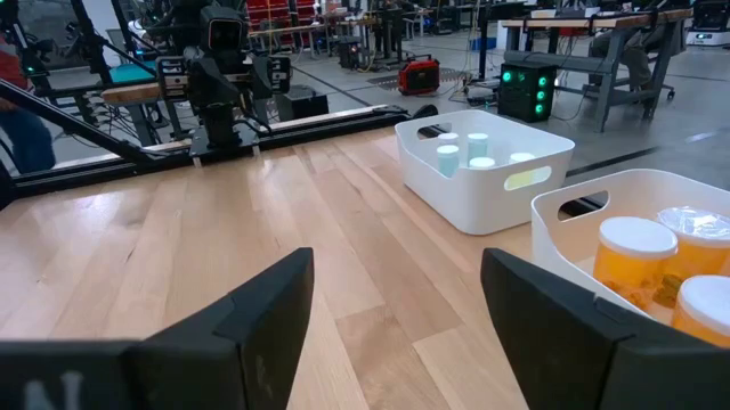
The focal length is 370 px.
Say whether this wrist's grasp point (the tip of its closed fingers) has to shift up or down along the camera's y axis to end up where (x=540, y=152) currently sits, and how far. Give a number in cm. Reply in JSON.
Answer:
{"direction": "up", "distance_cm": 8.3}

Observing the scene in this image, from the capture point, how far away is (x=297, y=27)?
3901 mm

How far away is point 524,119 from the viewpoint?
2.908 metres

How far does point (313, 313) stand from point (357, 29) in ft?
15.046

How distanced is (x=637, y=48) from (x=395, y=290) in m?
3.232

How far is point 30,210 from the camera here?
1.850 feet

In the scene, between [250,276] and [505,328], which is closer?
[505,328]

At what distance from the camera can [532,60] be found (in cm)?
286.3

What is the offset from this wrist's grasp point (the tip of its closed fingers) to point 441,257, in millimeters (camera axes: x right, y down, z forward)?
(68, 33, 263)

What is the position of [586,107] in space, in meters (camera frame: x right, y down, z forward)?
(1.885, -0.836, 3.106)

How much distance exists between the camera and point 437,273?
351mm

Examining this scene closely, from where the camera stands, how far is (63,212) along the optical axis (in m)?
0.546

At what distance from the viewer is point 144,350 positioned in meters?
0.040

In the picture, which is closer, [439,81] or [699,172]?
[699,172]

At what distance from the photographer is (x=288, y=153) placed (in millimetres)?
699

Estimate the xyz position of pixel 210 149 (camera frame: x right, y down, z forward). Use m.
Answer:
(-0.283, -0.104, 0.680)

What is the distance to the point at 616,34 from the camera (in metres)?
2.321

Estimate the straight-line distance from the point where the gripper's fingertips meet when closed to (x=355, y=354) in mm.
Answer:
192

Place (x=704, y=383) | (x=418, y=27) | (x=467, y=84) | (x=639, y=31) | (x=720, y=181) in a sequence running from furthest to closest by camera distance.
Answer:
1. (x=418, y=27)
2. (x=467, y=84)
3. (x=639, y=31)
4. (x=720, y=181)
5. (x=704, y=383)

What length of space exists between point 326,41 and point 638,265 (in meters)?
4.679

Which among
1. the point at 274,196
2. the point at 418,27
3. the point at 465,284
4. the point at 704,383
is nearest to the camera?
the point at 704,383

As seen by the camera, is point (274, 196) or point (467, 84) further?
point (467, 84)

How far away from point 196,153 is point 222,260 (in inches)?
13.58

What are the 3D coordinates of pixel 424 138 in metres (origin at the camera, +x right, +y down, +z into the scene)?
(0.092, -0.103, 0.561)

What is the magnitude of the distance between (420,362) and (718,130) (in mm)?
3215

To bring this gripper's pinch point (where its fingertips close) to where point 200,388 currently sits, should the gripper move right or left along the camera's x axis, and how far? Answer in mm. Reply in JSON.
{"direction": "left", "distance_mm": 32}

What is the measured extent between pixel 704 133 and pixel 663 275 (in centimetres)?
296.7
